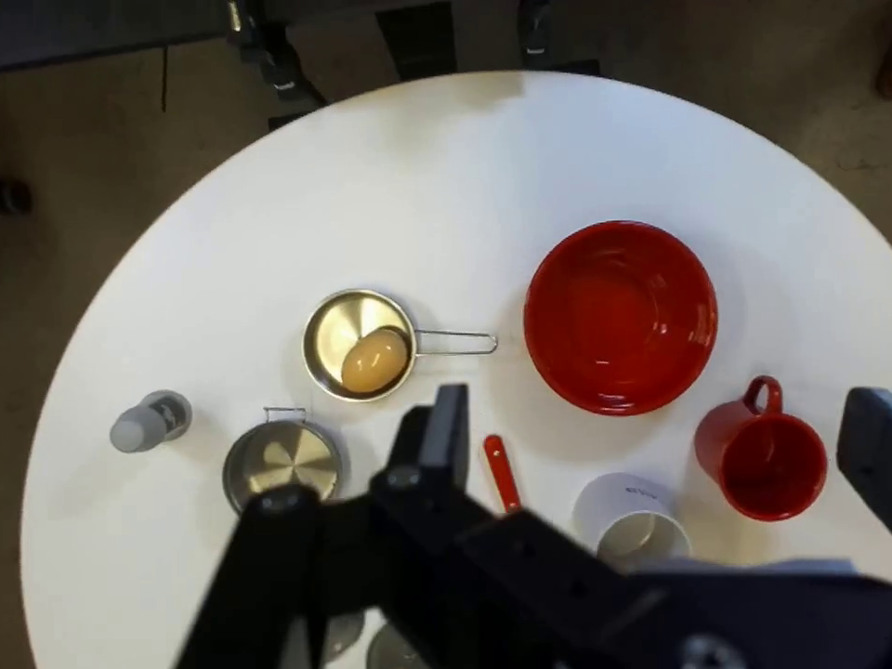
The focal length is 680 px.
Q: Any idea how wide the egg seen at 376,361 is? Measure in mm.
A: I'd say 70mm.
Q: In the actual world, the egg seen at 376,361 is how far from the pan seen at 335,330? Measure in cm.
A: roughly 4.7cm
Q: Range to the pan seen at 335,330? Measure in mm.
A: It's about 610mm away.
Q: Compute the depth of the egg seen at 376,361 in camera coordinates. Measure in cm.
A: Somewhere near 60.6cm.
